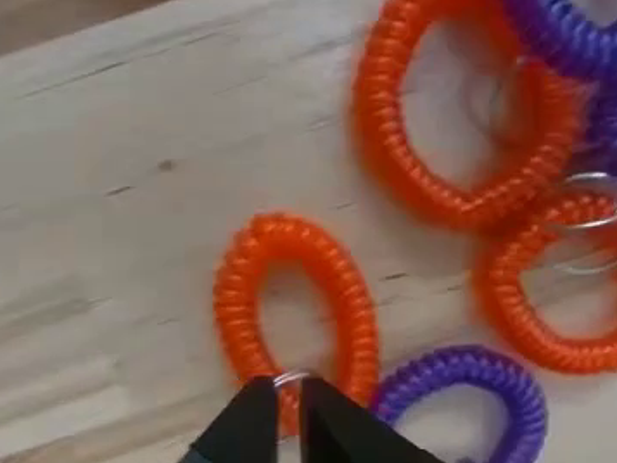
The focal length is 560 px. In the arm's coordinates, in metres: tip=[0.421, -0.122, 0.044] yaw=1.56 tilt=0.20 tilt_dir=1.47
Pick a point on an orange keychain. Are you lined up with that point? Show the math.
Orange keychain: at (284, 313)
Going straight down, the gripper lands at: (265, 351)
Offset right in the image ~ 0.006 m
Offset up in the image ~ 0.008 m
Image right, in the arm's axes = (cos(yaw), sin(yaw)) = (cos(1.56), sin(1.56)) = (0.011, 1.000)
Image up, in the arm's axes = (-sin(yaw), cos(yaw)) = (-1.000, 0.011)
Move = offset right * image right + offset up * image up = 0.006 * (0.011, 1.000) + 0.008 * (-1.000, 0.011) = (-0.008, 0.006) m
Target = tip + move = (0.421, -0.122) + (-0.008, 0.006) = (0.413, -0.116) m
Distance to move = sqrt((-0.008)**2 + 0.006**2) = 0.010 m
Lined up (within 0.02 m)? 0.010 < 0.02, so yes
